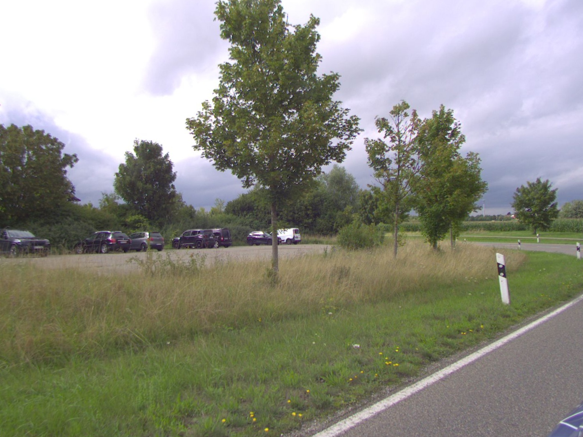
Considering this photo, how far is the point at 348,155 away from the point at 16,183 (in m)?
29.2

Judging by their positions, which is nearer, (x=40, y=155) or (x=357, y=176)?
(x=40, y=155)

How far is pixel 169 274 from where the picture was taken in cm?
975

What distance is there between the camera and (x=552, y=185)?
2500 inches

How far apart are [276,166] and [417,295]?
4504 mm

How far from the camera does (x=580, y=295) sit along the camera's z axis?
9.88 meters

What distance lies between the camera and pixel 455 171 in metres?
20.5

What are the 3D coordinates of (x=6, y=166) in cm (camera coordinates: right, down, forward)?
(-2191, -386, 2906)

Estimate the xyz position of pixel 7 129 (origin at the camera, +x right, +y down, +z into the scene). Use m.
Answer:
(-20.79, -6.31, 27.73)

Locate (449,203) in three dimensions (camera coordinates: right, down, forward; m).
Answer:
(7.84, -0.74, 21.27)

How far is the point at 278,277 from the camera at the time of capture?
33.7 ft

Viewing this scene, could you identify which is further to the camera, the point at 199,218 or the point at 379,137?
the point at 199,218

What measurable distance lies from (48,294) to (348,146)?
7316 millimetres

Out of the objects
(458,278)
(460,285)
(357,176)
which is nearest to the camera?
(460,285)

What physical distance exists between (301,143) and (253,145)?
1272 mm

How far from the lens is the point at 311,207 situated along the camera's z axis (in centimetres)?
5667

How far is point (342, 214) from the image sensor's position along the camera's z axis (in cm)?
5662

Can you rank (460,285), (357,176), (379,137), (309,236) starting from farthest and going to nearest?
(357,176) > (309,236) > (379,137) > (460,285)

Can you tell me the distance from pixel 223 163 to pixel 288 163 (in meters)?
1.66

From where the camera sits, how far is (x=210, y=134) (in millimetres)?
10425

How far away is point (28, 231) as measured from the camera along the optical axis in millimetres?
22391

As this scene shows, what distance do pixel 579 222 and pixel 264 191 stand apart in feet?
249

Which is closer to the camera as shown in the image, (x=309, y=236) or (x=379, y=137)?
(x=379, y=137)
